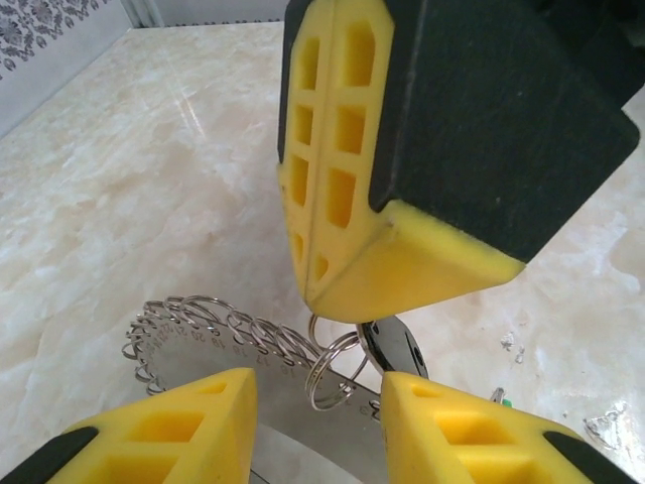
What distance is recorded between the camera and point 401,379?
84 millimetres

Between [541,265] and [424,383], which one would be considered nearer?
[424,383]

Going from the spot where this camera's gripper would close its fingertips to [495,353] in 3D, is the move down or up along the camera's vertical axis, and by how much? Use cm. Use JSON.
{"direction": "down", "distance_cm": 2.6}

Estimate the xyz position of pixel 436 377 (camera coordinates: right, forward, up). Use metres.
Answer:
(0.066, 0.216, -0.072)

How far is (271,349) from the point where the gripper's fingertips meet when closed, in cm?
3.6

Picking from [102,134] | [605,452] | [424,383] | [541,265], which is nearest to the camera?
[424,383]

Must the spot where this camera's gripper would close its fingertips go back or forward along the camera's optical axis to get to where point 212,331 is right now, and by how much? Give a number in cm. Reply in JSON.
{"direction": "forward", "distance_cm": 4.3}

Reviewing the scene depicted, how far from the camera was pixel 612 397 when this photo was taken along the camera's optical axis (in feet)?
0.639

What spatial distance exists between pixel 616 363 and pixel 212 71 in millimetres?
491

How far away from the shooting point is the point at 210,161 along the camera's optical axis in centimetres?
37.4

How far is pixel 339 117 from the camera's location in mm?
69

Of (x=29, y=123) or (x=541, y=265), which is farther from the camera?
(x=29, y=123)

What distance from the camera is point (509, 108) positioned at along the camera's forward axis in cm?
5.7

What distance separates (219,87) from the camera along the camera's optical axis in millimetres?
461

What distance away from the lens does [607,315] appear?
22.0 cm

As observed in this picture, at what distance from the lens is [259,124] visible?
39.8 cm

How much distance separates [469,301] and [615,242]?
4.07 inches

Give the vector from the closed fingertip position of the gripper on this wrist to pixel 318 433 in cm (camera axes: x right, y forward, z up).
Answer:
(0.0, 4.3, -3.1)

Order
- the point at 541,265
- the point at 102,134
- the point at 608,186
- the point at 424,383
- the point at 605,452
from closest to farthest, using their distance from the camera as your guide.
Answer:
the point at 424,383 < the point at 605,452 < the point at 541,265 < the point at 608,186 < the point at 102,134

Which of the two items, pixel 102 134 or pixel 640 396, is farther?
pixel 102 134

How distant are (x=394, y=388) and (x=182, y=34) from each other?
2.102 feet

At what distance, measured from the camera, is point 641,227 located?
25.2cm

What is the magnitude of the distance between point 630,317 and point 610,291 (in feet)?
0.056

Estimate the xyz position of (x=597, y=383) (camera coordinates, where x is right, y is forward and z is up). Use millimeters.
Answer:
(143, 200, -71)

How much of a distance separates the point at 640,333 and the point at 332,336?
168 millimetres

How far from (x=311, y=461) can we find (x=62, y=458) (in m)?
0.168

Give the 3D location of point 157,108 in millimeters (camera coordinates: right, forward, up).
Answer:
(-182, 454, 158)
